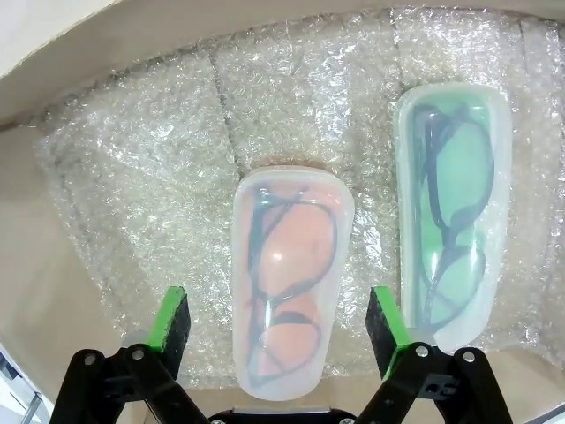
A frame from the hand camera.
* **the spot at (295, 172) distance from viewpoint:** 165mm
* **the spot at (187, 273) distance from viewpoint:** 198mm
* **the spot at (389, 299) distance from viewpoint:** 124mm
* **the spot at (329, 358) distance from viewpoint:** 219mm
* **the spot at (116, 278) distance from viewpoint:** 204mm
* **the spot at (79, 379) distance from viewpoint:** 73mm
